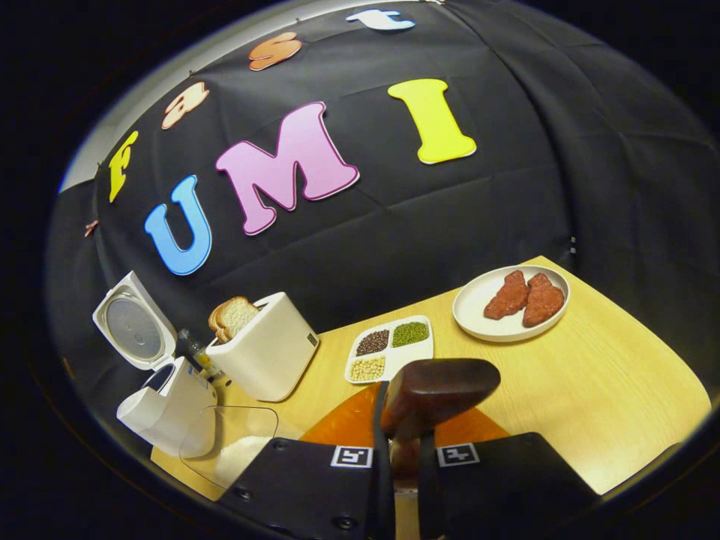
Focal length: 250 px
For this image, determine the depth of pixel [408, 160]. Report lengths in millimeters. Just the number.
516
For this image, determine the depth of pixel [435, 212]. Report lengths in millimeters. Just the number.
547
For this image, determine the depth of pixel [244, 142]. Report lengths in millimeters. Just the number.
533
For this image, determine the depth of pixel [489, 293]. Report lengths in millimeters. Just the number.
381
